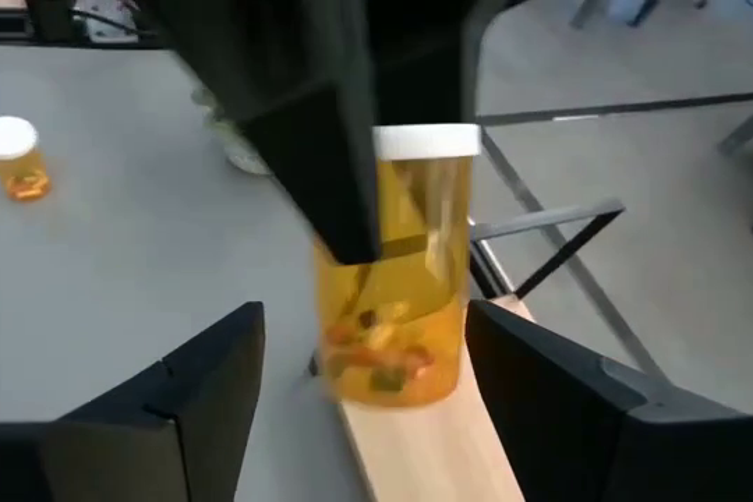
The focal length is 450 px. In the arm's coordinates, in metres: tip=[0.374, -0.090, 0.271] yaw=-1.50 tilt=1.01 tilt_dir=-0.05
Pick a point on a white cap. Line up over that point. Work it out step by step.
White cap: pixel (3, 134)
Going straight down, the gripper lands at: (376, 324)
Error right in the image ≈ -0.258 m
Error up in the image ≈ 0.253 m
Image right, in the arm's axes = (cos(yaw), sin(yaw)) = (cos(-1.50), sin(-1.50)) = (0.071, -0.997)
Image up, in the arm's axes = (-sin(yaw), cos(yaw)) = (0.997, 0.071)
Move = error right × image right + error up × image up = -0.258 × (0.071, -0.997) + 0.253 × (0.997, 0.071) = (0.234, 0.275) m
Target = tip + move = (0.374, -0.090) + (0.234, 0.275) = (0.608, 0.185) m
Distance to move = √(0.234² + 0.275²) = 0.361 m
Lined up before the move (within 0.02 m)? 0.361 ≥ 0.02, so no
